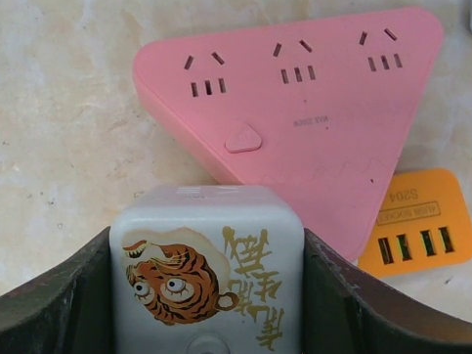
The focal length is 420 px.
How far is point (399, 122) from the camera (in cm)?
18.5
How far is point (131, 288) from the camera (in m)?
0.118
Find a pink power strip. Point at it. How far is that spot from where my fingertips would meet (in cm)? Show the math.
Where the fingertips would meet: pixel (211, 239), depth ≈ 14.9 cm
Pink power strip: pixel (284, 100), depth ≈ 18.7 cm
Forward = object depth - fingertip depth = 18.7 - 14.9 = 3.8 cm
Right of the fingertips ≈ 3.1 cm
Down from the fingertips ≈ -5.6 cm
Straight-line distance = √(forward² + right² + down²) = √(3.8² + 3.1² + (-5.6)²) = 7.4 cm
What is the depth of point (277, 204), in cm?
12.5
